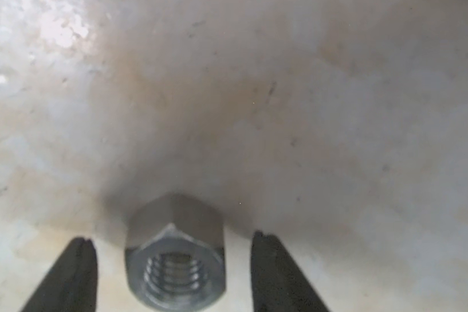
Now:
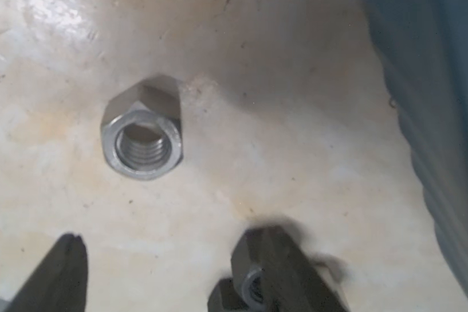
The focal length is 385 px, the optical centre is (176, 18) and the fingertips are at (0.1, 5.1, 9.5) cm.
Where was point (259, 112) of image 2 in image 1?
[318, 219]
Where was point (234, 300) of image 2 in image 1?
out of view
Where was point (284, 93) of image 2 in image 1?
[350, 197]
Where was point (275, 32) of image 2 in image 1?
[335, 126]
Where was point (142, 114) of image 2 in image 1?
[178, 242]
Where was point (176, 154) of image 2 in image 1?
[219, 284]
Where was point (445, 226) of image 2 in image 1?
out of view
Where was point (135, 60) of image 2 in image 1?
[160, 165]
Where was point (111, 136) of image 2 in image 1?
[134, 265]
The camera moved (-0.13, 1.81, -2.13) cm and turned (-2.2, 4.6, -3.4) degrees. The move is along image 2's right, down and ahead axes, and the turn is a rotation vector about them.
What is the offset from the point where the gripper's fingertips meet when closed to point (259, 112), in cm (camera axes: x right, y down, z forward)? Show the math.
Same point in image 1: (318, 219)
Lens distortion: small
Corrected for the turn = (318, 219) rotated by (2.2, -4.6, 3.4) degrees = (270, 203)
Disparity in y = 203 − 112 = 91 px
Pixels from centre = 203 − 18 = 185 px
Depth = (focal length × move down − pixels from centre × move ahead) / disparity = (385 × 1.81 − 185 × (-2.13)) / 91 = (696.85 − (-394.05)) / 91 = 1090.9 / 91 = 12.0 cm
Right of the camera ≈ 2.6 cm
Down from the camera ≈ 2.7 cm
Offset = (right, down, depth) − fingertips = (2.6, 2.7, 12.0) − (0.1, 5.1, 9.5) = (2.5, -2.4, 2.5) cm
Would closing now pinch that exact spot? no
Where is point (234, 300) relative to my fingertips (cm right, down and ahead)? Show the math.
Same point in image 1: out of view, so can't triangulate
Depth ≈ 14.6 cm
Right of the camera ≈ 2.2 cm
Down from the camera ≈ 9.9 cm
Offset = (right, down, depth) − fingertips = (2.2, 9.9, 14.6) − (0.1, 5.1, 9.5) = (2.1, 4.8, 5.1) cm
Would closing now pinch that exact spot? no
